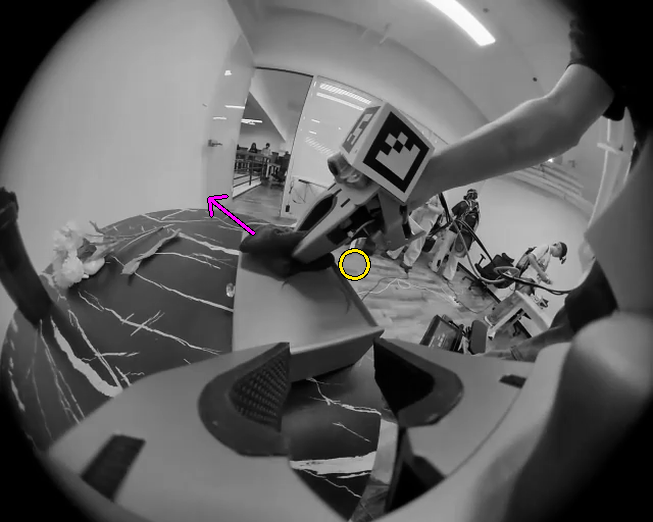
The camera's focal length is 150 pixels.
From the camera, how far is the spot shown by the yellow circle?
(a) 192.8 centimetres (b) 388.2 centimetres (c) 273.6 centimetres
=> a
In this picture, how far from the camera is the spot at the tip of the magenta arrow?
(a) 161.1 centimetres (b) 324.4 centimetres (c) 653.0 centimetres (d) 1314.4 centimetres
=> a
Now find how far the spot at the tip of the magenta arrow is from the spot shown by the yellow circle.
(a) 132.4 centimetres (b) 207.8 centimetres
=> b
